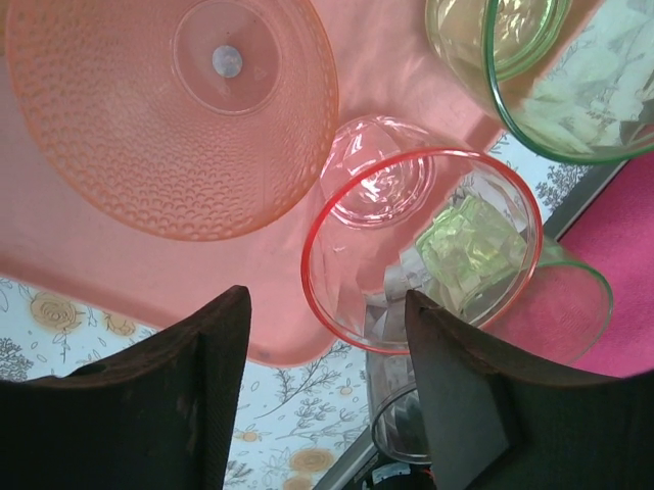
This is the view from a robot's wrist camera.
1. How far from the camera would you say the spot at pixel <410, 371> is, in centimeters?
Maybe 20.6 centimeters.
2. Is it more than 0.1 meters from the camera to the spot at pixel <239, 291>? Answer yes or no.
Yes
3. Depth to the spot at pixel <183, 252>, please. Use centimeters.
It's 23.0 centimeters away.
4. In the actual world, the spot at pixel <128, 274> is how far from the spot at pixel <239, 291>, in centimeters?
Just about 12.9 centimeters.
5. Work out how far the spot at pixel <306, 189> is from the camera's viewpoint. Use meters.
About 0.110 meters from the camera.
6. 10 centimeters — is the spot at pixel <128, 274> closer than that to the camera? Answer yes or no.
No
